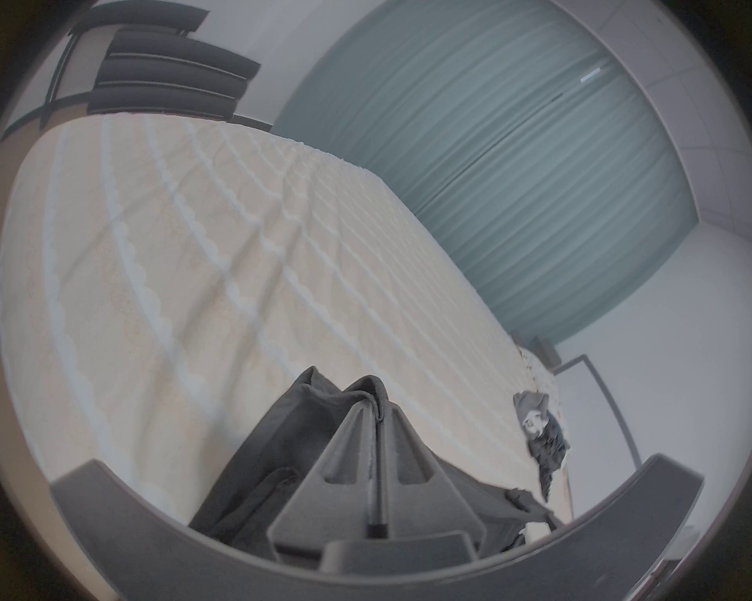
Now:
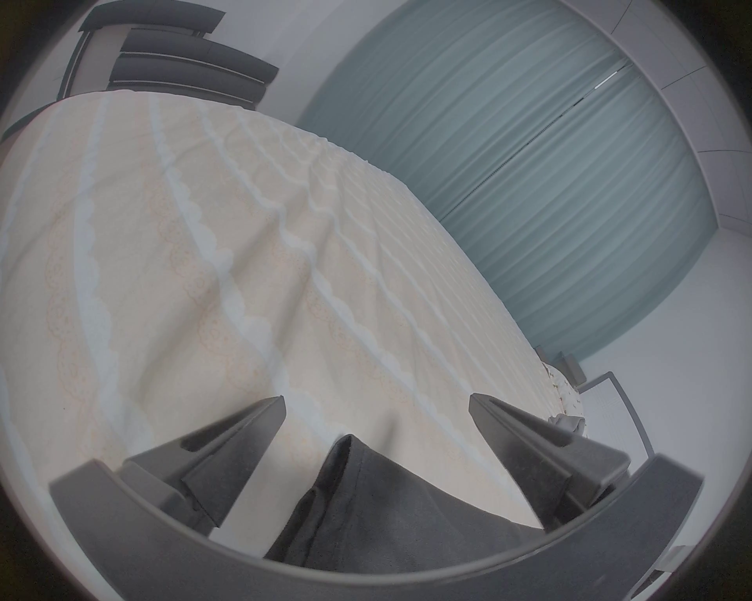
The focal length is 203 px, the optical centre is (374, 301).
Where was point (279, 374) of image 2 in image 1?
[261, 331]
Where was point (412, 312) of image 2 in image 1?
[364, 295]
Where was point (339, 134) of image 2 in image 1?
[319, 127]
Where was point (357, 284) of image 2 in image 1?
[317, 274]
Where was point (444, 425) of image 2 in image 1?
[383, 377]
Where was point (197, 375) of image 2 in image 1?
[214, 329]
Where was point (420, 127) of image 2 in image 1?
[398, 121]
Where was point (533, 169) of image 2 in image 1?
[508, 162]
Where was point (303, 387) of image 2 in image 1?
[276, 339]
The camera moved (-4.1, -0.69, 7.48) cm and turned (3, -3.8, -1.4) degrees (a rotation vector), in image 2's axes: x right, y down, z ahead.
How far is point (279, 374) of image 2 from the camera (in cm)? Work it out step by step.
Same point in image 1: (261, 331)
Lens distortion: too large to triangulate
Depth by eye ~ 10.3 cm
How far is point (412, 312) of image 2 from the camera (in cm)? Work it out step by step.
Same point in image 1: (364, 295)
Lens distortion: small
Without the rotation = (364, 295) rotated by (-3, 3.8, 1.4) degrees = (377, 306)
Shift in x = 377 - 412 = -35 px
Pixels from centre = 377 - 374 = 3 px
Depth = (focal length * move right - pixels from centre * move ahead) / shift = (203 * (-4.1) - 3 * 7.48) / (-35) = (-832.3 - 22.44) / (-35) = -854.74 / (-35) = 24.4 cm
